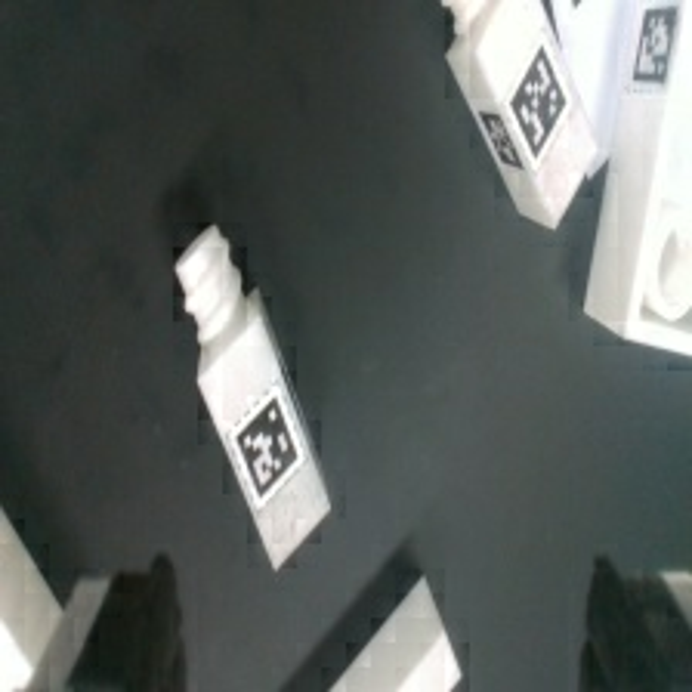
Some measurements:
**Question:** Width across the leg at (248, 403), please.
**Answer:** 0.033 metres.

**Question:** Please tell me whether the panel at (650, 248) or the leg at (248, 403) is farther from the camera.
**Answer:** The panel.

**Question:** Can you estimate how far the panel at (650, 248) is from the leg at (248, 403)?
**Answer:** 0.200 metres.

